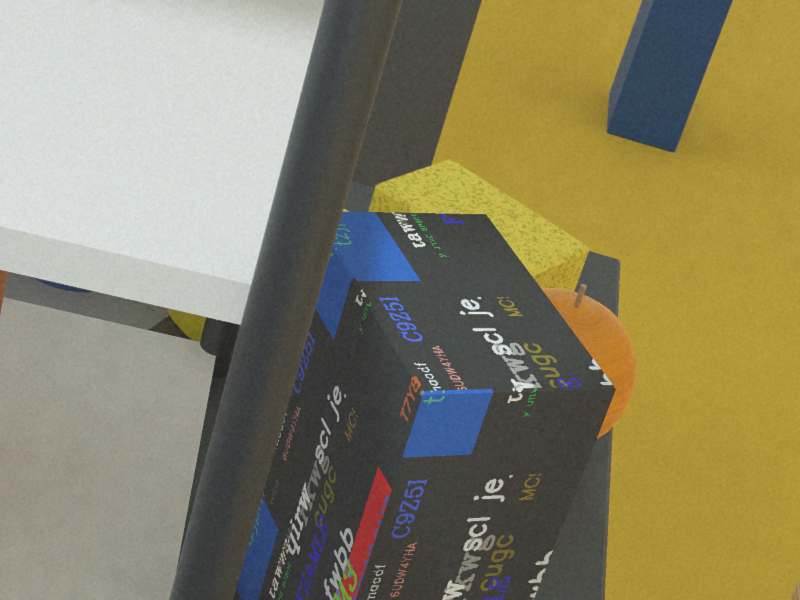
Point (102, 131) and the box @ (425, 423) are 0.141 m apart.
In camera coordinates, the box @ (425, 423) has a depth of 0.537 m.
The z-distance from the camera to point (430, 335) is 0.556 m.
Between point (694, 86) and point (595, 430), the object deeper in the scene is point (694, 86).
